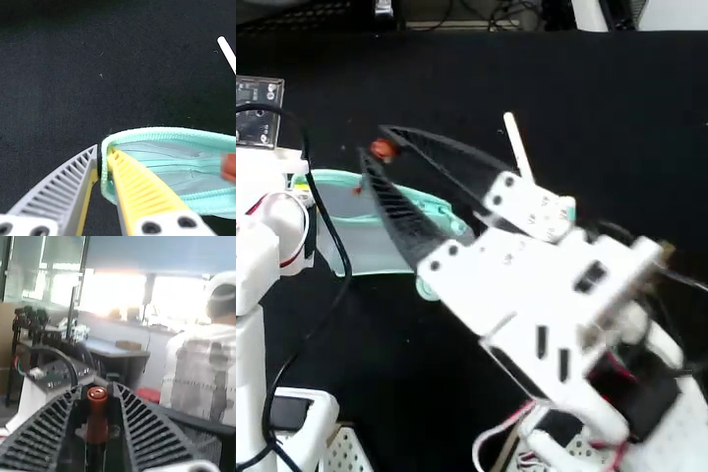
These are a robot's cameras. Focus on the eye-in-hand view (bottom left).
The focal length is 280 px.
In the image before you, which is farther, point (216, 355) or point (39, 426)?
point (216, 355)

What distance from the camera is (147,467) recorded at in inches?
3.20

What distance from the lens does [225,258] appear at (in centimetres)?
193.9

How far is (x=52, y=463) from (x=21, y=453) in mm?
11

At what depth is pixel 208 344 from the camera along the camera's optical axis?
2.669 ft

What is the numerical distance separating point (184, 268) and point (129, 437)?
219.8 centimetres

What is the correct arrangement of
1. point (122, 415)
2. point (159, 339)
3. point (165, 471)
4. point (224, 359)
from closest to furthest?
1. point (165, 471)
2. point (122, 415)
3. point (224, 359)
4. point (159, 339)

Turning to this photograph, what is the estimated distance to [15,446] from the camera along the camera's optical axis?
0.286 feet

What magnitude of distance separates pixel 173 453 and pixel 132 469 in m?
0.014

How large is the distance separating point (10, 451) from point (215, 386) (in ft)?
2.552

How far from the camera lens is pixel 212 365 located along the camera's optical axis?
31.70 inches

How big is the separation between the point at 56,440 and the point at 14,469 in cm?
1.5

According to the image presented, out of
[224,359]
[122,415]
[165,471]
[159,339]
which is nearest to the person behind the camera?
[165,471]

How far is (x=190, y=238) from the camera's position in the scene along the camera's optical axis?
6.842 ft

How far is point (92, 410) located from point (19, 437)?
0.038 meters

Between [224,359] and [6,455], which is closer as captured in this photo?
[6,455]

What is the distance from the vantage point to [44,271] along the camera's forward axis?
2.871 meters

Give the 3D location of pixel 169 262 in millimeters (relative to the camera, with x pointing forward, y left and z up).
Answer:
(2185, -415, 731)

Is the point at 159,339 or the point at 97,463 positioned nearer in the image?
the point at 97,463

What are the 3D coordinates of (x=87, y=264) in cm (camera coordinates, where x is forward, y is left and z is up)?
(269.7, 30.4, 88.7)

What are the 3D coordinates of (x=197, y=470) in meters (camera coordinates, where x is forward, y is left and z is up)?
(0.078, -0.022, -0.032)

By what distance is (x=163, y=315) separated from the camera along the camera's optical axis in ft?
7.329

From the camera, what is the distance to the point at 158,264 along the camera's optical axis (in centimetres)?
224.9
